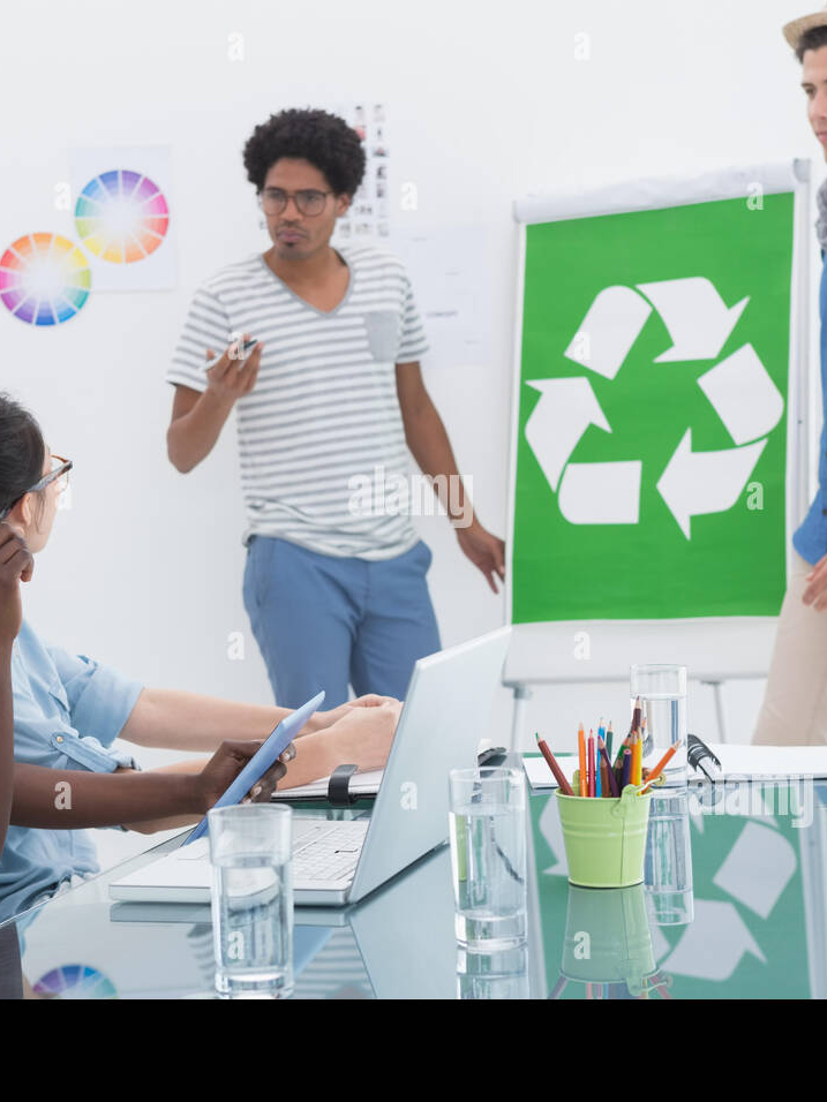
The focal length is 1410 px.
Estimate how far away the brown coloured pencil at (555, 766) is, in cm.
125.0
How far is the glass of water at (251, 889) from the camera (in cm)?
98.8
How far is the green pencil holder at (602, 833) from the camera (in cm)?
120.8
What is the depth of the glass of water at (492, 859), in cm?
108.9
